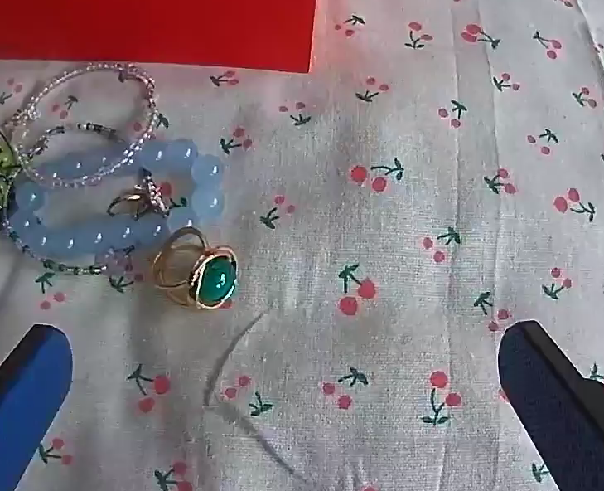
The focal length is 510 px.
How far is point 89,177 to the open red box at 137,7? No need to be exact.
66 millimeters
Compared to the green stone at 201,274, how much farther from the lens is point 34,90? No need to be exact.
36 millimeters
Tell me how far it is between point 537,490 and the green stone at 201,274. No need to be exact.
128 millimeters
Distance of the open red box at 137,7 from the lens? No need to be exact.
166 millimeters
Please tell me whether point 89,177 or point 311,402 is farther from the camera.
point 89,177
